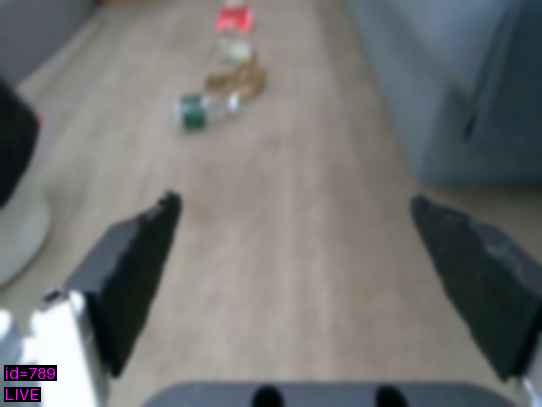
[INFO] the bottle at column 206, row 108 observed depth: 27.9 inches
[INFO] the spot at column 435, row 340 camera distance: 15.4 inches
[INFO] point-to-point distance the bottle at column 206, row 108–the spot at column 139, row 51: 21.6 inches
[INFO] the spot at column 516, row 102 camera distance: 14.9 inches
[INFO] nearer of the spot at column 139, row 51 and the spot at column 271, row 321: the spot at column 271, row 321
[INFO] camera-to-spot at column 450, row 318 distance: 16.0 inches
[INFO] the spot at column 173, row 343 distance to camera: 16.6 inches
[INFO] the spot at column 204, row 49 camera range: 40.2 inches
